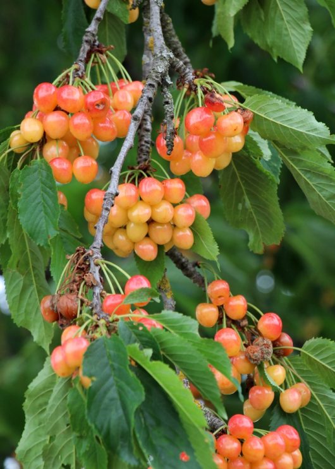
The cluster of cherries located at (251, 353) width?
A: 3 cm B: 8 cm C: 5 cm
B: 8 cm
Which of the cherry located at (60, 363) and the red and yellow cherry located at (199, 120) is at the front, depth-wise?
A: the cherry B: the red and yellow cherry
A: the cherry
Along the viewing direction, how far away is the green leaf located at (26, 283)?
A: 52 cm B: 77 cm
B: 77 cm
How far from the camera would you say the ripe cherry located at (229, 340) is?
A: 40 cm B: 136 cm C: 251 cm D: 74 cm
D: 74 cm
How long is the cherry fruit cluster located at (147, 217) in reality?
A: 14 cm B: 23 cm C: 38 cm D: 9 cm
D: 9 cm
Checking: how far is the cluster of cherries located at (251, 353) from my camera right now?
A: 74 cm B: 40 cm
A: 74 cm
The cherry fruit cluster located at (147, 217) — depth?
A: 72 cm B: 34 cm
A: 72 cm
